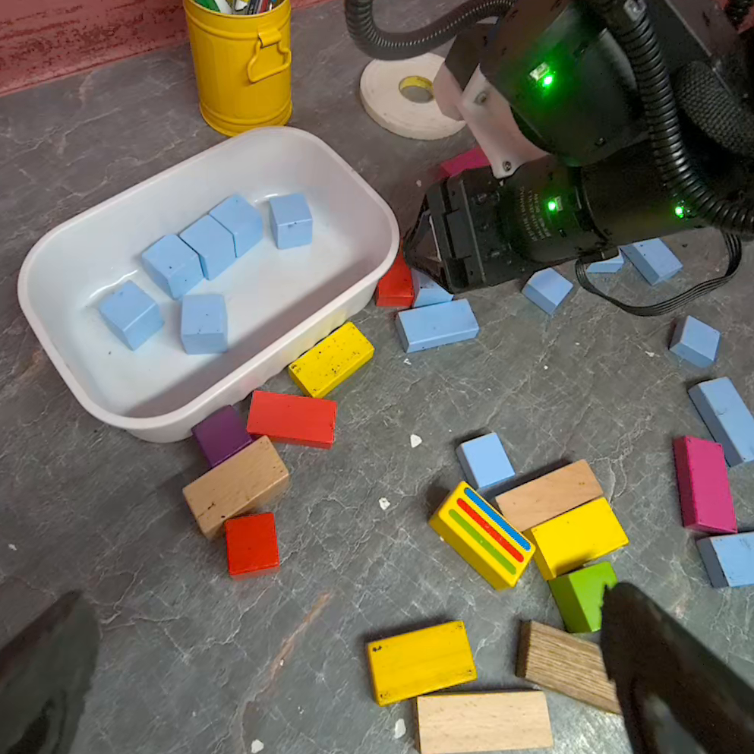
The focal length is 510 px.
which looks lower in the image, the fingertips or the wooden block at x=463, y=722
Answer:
The wooden block at x=463, y=722.
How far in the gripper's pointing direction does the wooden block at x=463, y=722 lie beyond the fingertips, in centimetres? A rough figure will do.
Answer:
Approx. 10 centimetres.
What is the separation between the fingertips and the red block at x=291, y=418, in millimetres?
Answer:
Approx. 263 millimetres.
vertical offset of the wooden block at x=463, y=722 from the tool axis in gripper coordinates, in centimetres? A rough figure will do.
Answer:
Down: 22 centimetres.
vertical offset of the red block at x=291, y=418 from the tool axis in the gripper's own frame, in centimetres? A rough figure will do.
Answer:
Down: 13 centimetres.
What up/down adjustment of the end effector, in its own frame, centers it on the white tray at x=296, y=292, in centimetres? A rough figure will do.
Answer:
Down: 8 centimetres.
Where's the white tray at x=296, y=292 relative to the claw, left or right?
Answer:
Left.
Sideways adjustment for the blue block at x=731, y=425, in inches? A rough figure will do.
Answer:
Right: 11 inches.
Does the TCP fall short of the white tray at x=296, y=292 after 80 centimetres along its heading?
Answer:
No.
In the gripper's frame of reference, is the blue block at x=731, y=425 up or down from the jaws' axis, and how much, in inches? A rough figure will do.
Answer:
Down: 6 inches.
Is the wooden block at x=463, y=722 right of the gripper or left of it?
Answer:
Right.
